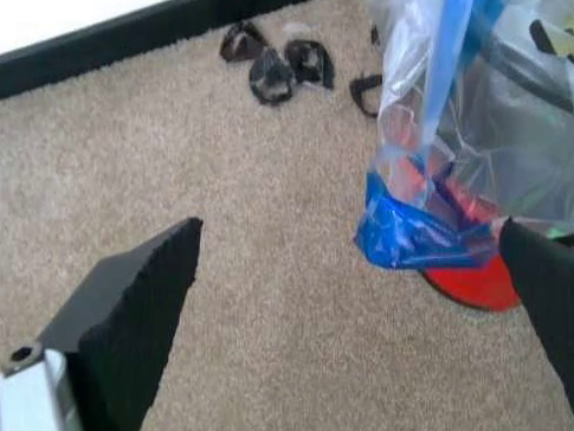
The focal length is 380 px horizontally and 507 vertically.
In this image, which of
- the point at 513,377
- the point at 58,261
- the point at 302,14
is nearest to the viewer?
the point at 513,377

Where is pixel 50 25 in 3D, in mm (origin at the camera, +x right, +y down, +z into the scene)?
(-299, -181, 521)

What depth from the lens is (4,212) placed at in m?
0.511

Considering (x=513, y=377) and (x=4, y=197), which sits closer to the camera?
(x=513, y=377)

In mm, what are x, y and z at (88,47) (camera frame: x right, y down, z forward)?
(-265, -169, 546)

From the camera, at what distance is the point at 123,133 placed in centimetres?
52.7

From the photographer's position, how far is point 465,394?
1.182 feet

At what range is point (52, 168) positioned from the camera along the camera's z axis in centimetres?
52.4

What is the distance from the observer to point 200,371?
406mm

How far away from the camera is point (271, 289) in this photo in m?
0.425

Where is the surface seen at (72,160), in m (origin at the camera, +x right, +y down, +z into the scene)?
(-0.275, -0.053, 0.523)

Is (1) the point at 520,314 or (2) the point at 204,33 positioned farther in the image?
(2) the point at 204,33

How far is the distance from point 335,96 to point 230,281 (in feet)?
0.729

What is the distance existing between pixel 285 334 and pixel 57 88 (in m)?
0.423

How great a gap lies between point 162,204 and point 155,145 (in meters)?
0.069

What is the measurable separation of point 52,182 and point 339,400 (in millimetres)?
412

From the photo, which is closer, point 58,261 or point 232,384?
point 232,384

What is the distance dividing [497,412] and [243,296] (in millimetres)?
272

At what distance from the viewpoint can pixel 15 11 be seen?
0.502 m

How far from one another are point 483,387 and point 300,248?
0.715 feet

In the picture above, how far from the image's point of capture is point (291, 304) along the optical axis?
417 mm

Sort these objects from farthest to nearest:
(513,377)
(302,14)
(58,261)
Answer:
(302,14), (58,261), (513,377)

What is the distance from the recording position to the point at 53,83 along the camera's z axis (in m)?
0.569
